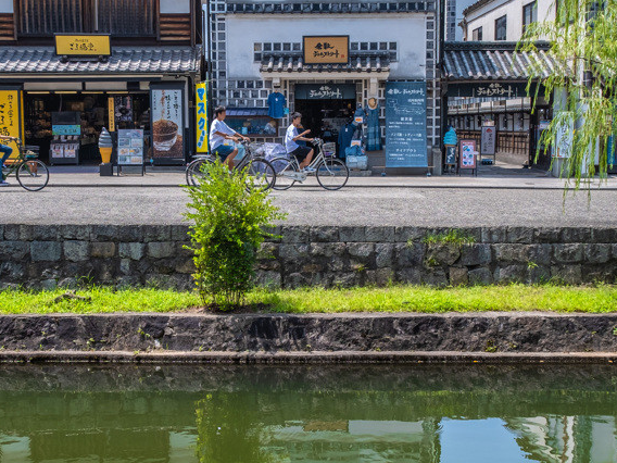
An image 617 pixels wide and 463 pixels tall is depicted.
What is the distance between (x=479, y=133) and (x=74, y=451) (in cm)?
2525

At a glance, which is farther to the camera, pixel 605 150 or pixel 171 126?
pixel 171 126

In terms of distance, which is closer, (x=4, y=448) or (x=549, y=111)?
(x=4, y=448)

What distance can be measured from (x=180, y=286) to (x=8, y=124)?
570 inches

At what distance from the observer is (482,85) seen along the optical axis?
913 inches

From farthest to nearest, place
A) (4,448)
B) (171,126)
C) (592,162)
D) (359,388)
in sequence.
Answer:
1. (171,126)
2. (592,162)
3. (359,388)
4. (4,448)

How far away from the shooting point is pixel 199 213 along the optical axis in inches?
382

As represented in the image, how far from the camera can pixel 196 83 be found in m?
24.1

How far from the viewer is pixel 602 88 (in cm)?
1005

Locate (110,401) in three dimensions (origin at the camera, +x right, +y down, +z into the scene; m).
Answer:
(-1.85, 1.58, 8.24)

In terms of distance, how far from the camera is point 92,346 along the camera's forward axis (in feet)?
30.2

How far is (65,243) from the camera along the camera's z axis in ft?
34.6

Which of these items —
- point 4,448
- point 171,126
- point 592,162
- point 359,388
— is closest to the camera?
point 4,448

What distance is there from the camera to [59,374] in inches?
349

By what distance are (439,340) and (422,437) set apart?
196 cm

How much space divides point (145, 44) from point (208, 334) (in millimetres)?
16562

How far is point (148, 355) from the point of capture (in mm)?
9081

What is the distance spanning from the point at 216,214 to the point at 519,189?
986 cm

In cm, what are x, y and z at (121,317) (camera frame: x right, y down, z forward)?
(-195, 90, 922)

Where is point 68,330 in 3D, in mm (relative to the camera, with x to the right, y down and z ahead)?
(-2506, 1042, 9217)

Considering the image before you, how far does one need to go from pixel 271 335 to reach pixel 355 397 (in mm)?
1277

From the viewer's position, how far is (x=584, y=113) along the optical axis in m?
9.88

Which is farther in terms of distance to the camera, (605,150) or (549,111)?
(549,111)
